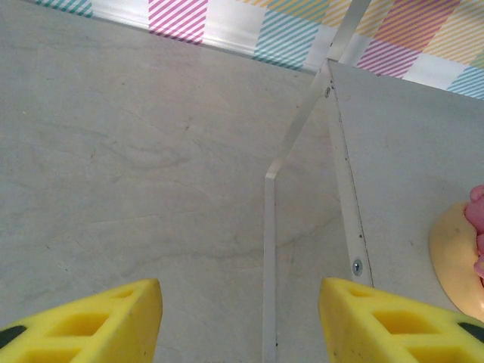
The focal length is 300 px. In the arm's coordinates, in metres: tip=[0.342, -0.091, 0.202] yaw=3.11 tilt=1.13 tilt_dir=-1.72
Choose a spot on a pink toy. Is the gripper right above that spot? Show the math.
Pink toy: pixel (474, 209)
Where the gripper would land: below the picture
Gap right in the picture: about 0.110 m
Gap up in the picture: about 0.043 m
Picture right, in the arm's axes = (cos(yaw), sin(yaw)) = (cos(3.11), sin(3.11)) = (-1.000, 0.032)
Picture up, in the arm's axes = (-sin(yaw), cos(yaw)) = (-0.032, -1.000)
Move = gap right * picture right + gap up * picture up = 0.110 * (-1.000, 0.032) + 0.043 * (-0.032, -1.000) = (-0.111, -0.039) m
Goal = tip + move = (0.342, -0.091) + (-0.111, -0.039) = (0.231, -0.130) m
Distance to move = sqrt((-0.111)^2 + (-0.039)^2) = 0.118 m
Lined up (within 0.02 m)? 0.118 >= 0.02, so no
